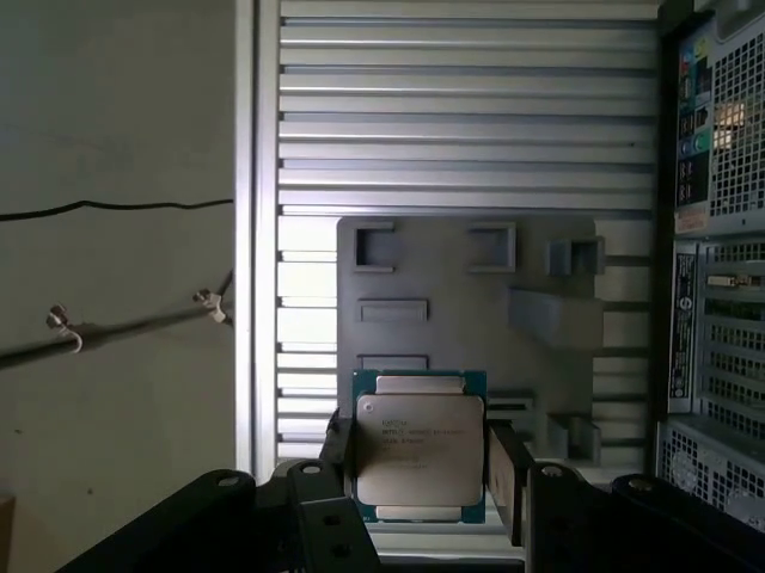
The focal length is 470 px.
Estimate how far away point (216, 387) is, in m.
1.25
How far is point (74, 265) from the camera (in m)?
1.24
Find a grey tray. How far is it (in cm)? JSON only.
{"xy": [465, 269], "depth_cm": 39.7}
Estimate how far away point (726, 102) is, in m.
0.32
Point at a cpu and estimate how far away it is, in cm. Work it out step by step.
Pixel: (418, 443)
Endpoints: (418, 373), (418, 521)
Apparent size = 521 - 373 = 148 px
Real size ≈ 5.0 cm
Distance = focal length · real size / apparent size = 470 · 5.0 / 148 = 15.9 cm
